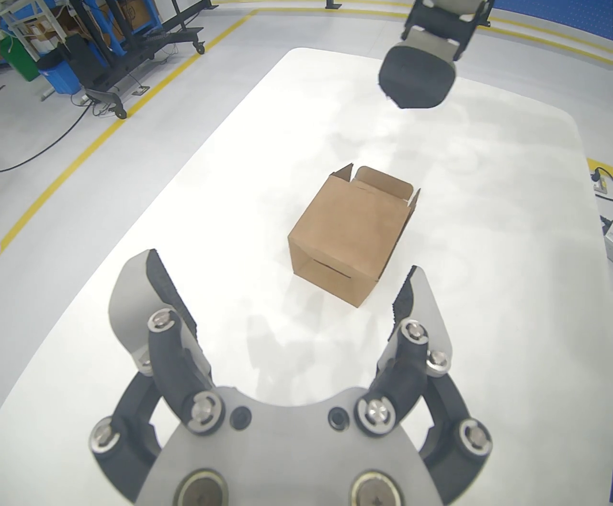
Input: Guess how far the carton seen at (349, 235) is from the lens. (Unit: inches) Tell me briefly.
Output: 7 inches from the camera.
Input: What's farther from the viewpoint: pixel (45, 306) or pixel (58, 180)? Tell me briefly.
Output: Pixel (58, 180), by depth.
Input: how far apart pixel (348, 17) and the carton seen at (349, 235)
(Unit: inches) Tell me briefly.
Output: Roughly 116 inches in a straight line.
